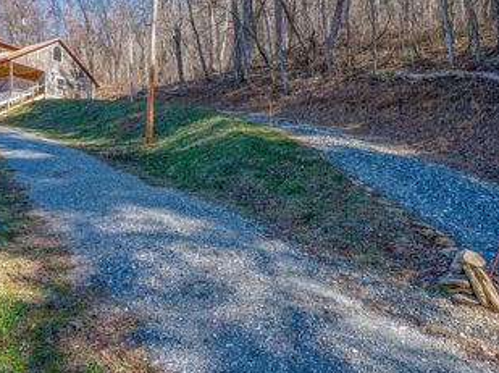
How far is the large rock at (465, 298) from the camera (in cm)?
479.3
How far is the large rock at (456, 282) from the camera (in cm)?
500.0
